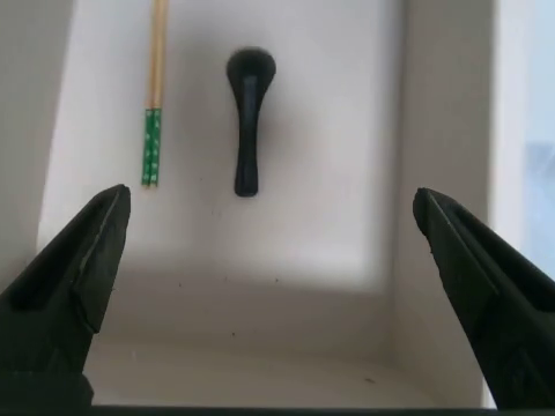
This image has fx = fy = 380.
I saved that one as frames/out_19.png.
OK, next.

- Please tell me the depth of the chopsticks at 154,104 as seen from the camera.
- It's 0.364 metres away.
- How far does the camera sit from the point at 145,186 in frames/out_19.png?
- Its depth is about 0.357 metres.
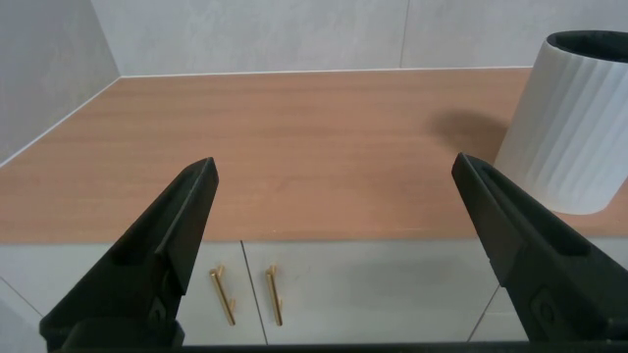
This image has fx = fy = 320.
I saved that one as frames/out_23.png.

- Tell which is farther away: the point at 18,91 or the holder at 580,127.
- The point at 18,91 is deeper.
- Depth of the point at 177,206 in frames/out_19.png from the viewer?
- 0.360 metres or so.
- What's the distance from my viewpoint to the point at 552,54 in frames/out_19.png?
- The depth is 0.343 metres.
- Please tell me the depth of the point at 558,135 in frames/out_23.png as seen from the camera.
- The point at 558,135 in frames/out_23.png sits about 0.388 metres away.
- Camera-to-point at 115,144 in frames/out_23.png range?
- I'd say 0.619 metres.
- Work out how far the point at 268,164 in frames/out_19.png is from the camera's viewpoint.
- The point at 268,164 in frames/out_19.png sits about 0.375 metres away.
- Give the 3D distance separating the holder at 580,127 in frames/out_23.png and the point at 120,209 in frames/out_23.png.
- 0.615 metres
